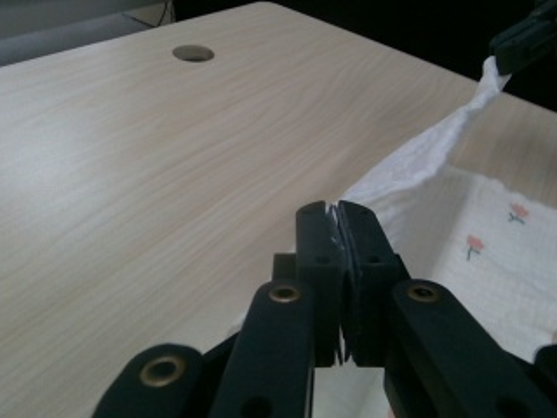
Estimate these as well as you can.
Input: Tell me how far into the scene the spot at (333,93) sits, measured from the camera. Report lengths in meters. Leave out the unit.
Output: 0.430
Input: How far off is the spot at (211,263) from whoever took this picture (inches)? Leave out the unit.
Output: 9.6
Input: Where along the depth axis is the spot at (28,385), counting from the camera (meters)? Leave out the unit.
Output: 0.184
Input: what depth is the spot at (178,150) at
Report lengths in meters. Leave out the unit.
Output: 0.324
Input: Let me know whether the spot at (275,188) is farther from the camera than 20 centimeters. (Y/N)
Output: Y
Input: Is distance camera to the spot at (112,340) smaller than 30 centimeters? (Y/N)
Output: Y
